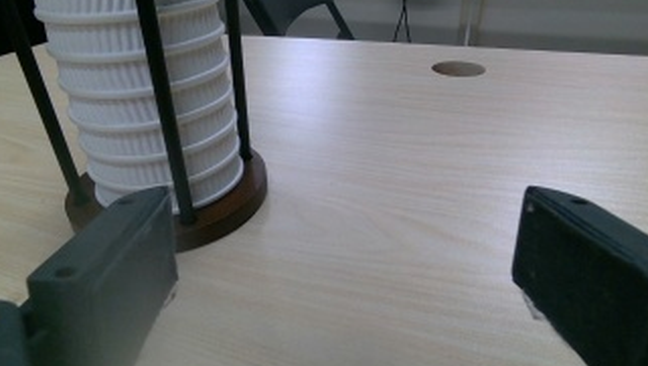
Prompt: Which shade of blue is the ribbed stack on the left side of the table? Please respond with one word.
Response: White

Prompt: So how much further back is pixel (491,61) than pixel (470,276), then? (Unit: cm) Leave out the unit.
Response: 25.5

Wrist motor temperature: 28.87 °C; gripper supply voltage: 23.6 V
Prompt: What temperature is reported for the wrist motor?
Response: 28.87 °C

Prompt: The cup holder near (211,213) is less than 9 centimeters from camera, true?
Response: No

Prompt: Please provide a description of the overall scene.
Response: The photograph shows a light wood-grain tabletop viewed from between two dark gripper fingers. On the left, a stack of ribbed items stands within a holder made of dark rods on a round brown base. Part of a dark chair is visible in the background beyond the table.

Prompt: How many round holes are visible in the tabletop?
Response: One round hole

